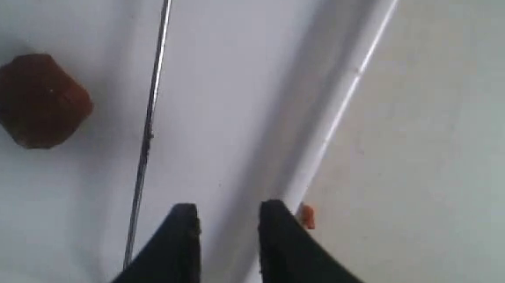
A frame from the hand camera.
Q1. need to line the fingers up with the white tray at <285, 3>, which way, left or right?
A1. right

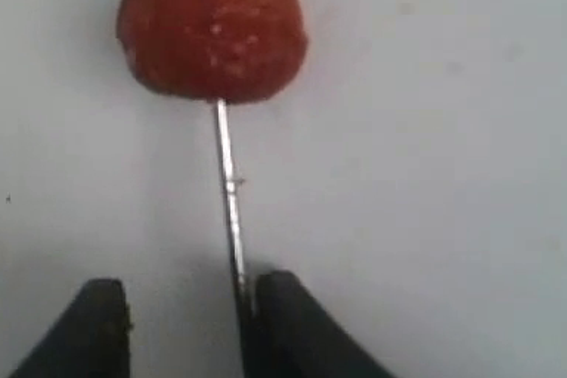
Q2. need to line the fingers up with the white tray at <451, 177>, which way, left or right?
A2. right

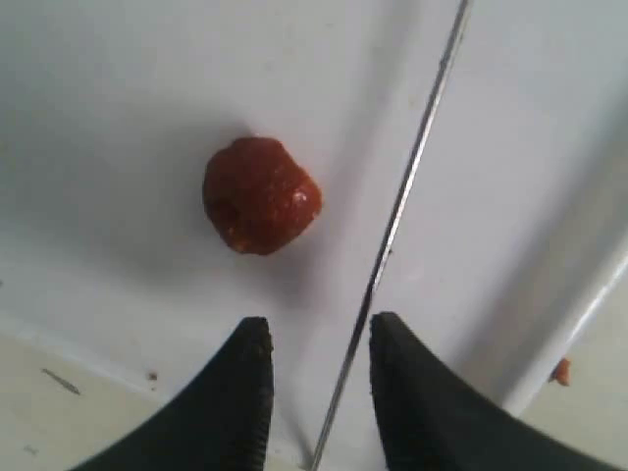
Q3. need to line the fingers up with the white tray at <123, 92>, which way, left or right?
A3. left

